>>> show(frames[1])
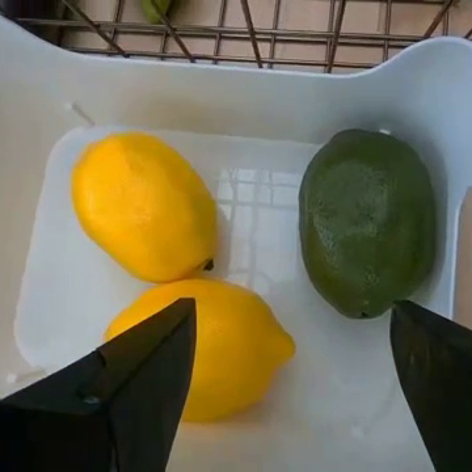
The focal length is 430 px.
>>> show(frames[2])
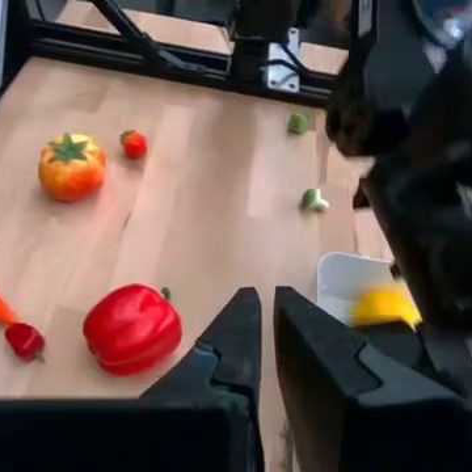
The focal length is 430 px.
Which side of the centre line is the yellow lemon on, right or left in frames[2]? right
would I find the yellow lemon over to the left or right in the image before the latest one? left
